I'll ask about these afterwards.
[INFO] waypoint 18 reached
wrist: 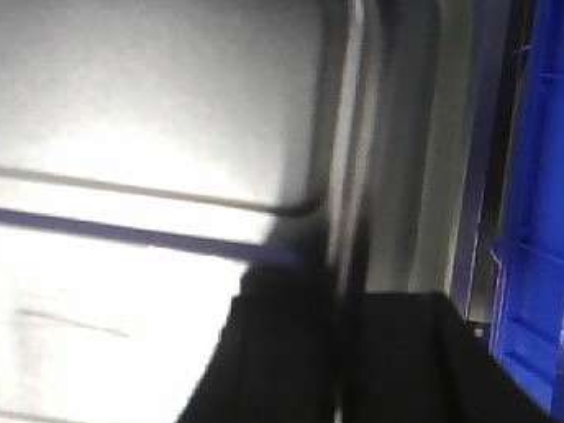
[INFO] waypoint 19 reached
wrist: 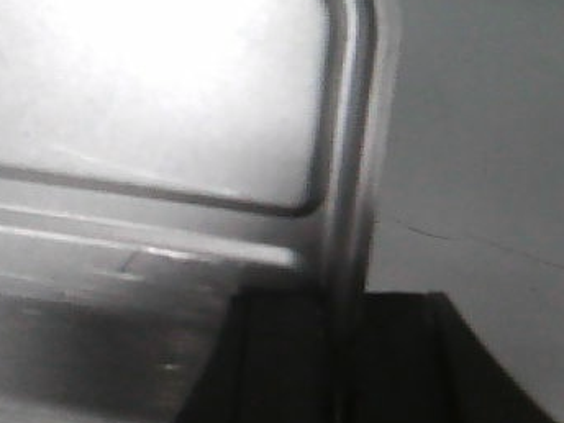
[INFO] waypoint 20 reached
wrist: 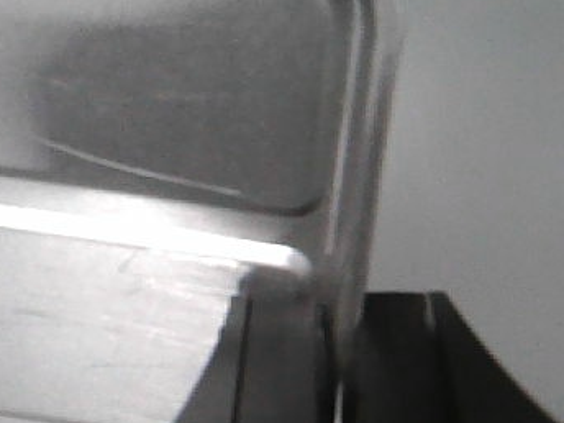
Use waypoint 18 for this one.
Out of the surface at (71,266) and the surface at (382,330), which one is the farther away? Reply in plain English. From the camera's viewpoint, the farther of the surface at (71,266) and the surface at (382,330) is the surface at (71,266).
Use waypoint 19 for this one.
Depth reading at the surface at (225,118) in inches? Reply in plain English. The z-distance from the camera to the surface at (225,118) is 4.6 in.
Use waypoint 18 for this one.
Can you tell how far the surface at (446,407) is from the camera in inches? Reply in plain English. The camera is separated from the surface at (446,407) by 3.6 in.
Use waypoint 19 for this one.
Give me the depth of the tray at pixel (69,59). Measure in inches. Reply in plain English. As far as I can tell, the tray at pixel (69,59) is 4.7 in from the camera.
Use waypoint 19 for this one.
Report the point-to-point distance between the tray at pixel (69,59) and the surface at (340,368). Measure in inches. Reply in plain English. The real-world distance between the tray at pixel (69,59) and the surface at (340,368) is approximately 2.3 in.
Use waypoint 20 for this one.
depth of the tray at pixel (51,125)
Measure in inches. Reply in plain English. From the lens, the tray at pixel (51,125) is about 5.3 in away.
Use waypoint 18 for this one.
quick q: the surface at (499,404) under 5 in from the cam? Yes.
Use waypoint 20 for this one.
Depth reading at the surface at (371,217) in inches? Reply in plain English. The camera's distance to the surface at (371,217) comes out to 5.0 in.
